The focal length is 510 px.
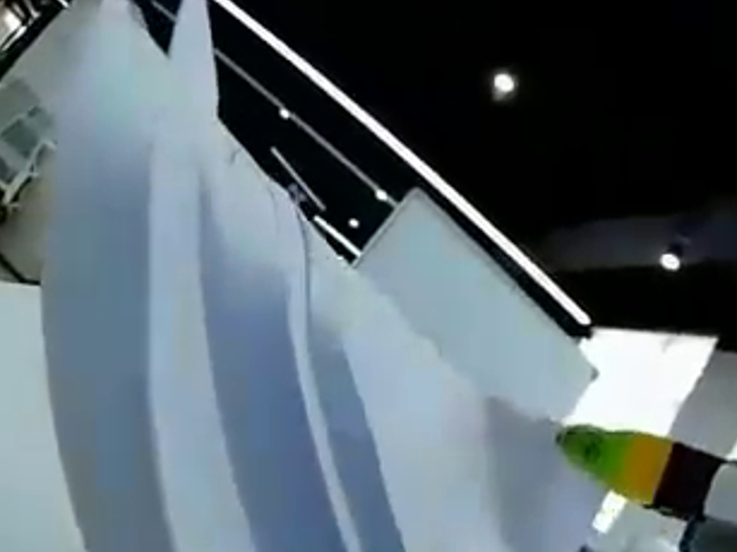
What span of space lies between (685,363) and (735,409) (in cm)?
77.3

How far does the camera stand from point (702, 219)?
8.867ft

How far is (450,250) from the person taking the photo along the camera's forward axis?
141.5cm

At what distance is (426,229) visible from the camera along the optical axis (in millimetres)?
1391

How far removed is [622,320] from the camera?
4415 mm

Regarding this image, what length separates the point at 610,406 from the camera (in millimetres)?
3759

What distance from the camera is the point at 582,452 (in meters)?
0.18

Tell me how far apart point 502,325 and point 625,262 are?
277.5 centimetres

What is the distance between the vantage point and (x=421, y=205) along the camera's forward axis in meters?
1.39

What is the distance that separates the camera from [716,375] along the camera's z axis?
2999 mm

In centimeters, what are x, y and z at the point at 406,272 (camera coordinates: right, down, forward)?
(10.4, -0.9, 137.5)

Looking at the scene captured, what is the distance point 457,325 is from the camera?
4.677 feet

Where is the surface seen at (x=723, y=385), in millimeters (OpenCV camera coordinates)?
(2477, 710, 2871)

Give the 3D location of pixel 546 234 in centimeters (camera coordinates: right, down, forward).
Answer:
(153.8, -39.6, 427.4)
